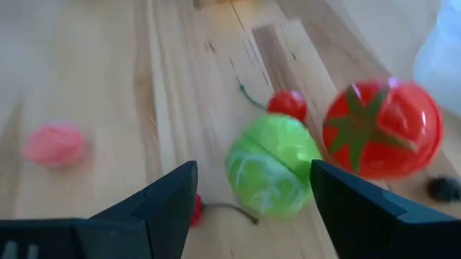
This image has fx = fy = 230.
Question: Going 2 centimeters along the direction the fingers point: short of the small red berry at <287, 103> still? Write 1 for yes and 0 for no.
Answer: 1

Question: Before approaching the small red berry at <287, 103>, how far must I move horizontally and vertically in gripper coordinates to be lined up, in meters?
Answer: Move 0.022 meters right and 0.021 meters up.

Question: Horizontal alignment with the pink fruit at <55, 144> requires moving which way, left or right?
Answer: That's left.

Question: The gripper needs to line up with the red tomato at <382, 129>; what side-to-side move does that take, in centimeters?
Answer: Approximately 5.8 centimeters right.

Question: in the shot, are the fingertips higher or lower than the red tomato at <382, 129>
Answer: In the shot, the fingertips appear lower than the red tomato at <382, 129>.

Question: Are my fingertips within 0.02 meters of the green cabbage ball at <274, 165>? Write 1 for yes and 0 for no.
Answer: 1

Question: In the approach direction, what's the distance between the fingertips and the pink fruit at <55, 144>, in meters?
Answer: About 0.030 meters, forward only.

